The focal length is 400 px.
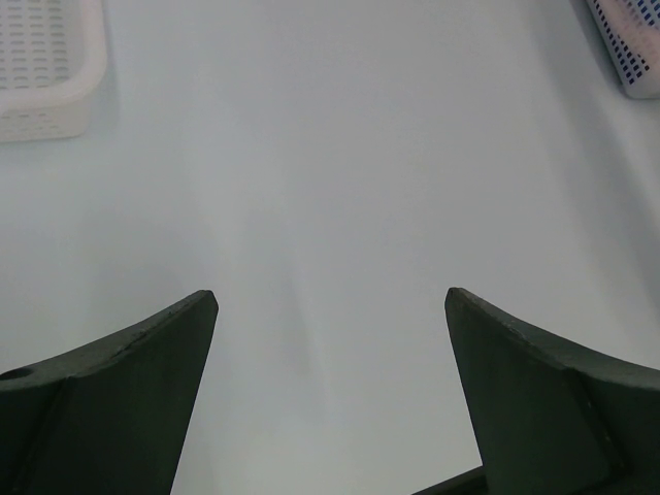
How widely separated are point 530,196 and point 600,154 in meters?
0.136

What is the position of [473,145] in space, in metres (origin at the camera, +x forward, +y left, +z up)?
(0.447, -0.158, 0.115)

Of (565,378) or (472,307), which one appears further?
(472,307)

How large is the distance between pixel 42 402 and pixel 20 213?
1.069 ft

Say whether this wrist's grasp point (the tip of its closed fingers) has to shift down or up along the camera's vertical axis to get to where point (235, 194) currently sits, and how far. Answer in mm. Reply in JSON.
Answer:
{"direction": "up", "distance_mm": 67}

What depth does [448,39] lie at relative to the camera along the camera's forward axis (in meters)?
0.483

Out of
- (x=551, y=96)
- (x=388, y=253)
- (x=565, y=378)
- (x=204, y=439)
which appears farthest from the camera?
(x=551, y=96)

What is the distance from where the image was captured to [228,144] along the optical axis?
375 millimetres

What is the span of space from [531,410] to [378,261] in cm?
29.6

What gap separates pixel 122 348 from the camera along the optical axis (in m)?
0.090

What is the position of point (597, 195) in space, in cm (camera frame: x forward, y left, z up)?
(47.7, -31.8, 6.4)

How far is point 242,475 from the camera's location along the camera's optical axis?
0.306m

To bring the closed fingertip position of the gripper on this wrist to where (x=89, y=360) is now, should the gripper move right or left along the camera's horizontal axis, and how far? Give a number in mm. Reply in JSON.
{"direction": "left", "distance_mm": 48}

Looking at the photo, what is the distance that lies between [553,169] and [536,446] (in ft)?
1.516

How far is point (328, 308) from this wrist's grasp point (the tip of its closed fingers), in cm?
21.1

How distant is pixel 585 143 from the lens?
49.5cm

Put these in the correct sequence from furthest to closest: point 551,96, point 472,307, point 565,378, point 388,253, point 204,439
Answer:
1. point 551,96
2. point 388,253
3. point 204,439
4. point 472,307
5. point 565,378

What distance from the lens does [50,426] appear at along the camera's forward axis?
2.52 inches

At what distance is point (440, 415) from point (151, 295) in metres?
0.268

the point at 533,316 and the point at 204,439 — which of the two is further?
the point at 533,316

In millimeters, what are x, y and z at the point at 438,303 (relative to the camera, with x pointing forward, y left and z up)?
(386, -103, -52)

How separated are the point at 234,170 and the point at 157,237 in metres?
0.091

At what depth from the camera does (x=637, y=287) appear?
456 millimetres

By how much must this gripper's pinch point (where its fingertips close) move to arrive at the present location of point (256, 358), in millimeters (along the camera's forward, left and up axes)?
(181, 59, -72)

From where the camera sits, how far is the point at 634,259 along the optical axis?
46.5 cm

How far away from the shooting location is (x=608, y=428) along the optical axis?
6.2cm

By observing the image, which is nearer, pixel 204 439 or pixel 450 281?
pixel 204 439
